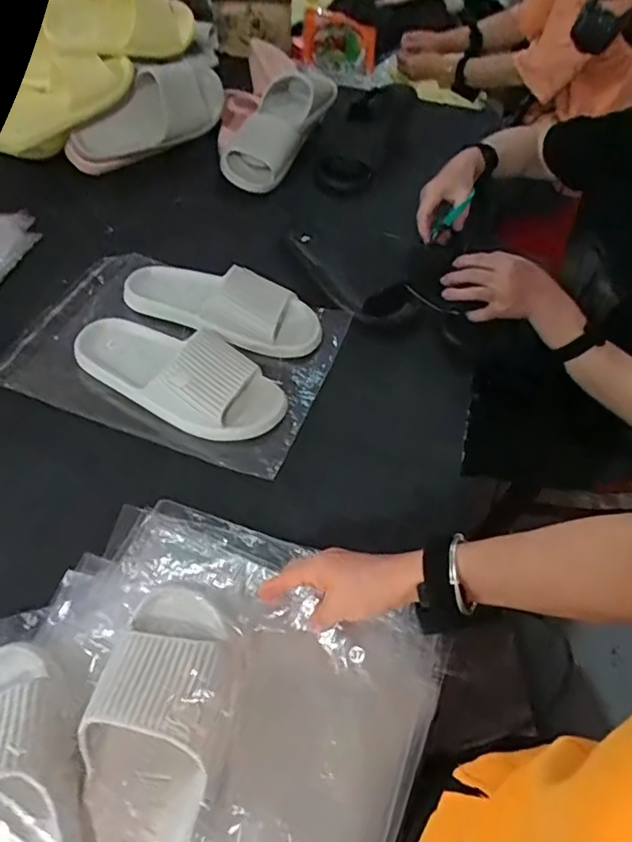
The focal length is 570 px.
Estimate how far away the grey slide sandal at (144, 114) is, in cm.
103.1
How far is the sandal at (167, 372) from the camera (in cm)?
69.8
